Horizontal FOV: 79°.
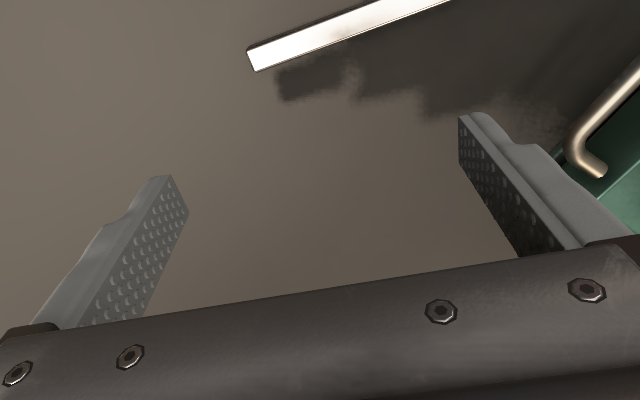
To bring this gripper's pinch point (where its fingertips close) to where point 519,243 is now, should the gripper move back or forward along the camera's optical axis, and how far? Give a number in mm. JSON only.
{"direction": "back", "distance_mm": 50}

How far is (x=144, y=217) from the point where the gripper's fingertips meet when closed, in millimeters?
63

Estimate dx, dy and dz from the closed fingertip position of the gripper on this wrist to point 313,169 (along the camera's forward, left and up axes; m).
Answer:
(0.118, 0.002, 0.009)

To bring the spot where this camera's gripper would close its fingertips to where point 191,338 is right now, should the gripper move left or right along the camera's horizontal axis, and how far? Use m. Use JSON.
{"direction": "left", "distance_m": 0.019}

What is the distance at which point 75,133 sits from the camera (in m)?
0.253

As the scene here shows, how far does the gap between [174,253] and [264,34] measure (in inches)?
7.09

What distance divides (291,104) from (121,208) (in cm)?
14.8

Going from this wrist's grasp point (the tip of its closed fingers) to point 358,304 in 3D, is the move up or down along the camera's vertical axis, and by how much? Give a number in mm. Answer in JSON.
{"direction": "down", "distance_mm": 29}

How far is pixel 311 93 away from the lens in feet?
0.796

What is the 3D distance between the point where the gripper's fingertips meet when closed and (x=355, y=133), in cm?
11.3

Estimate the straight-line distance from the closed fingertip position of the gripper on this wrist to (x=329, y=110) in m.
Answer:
0.107

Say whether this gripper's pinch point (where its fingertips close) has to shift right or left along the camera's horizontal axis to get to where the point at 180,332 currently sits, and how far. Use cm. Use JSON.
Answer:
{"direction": "left", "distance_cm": 2.1}

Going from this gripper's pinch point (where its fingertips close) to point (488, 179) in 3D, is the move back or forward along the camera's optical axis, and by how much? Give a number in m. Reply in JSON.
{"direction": "back", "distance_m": 0.033}

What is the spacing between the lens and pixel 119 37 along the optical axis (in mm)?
223

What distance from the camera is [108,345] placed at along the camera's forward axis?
6.7 cm

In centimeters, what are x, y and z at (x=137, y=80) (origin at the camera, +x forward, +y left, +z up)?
(23.6, 11.1, 7.3)

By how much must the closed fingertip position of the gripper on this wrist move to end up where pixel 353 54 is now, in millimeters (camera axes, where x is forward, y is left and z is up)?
(79, -22, 74)

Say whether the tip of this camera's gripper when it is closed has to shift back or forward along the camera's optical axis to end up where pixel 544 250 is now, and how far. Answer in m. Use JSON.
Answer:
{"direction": "back", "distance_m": 0.064}

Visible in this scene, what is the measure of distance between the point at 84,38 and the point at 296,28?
12.2 cm

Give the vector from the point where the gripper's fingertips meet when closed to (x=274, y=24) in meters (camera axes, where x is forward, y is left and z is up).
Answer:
(0.070, 0.024, 0.088)
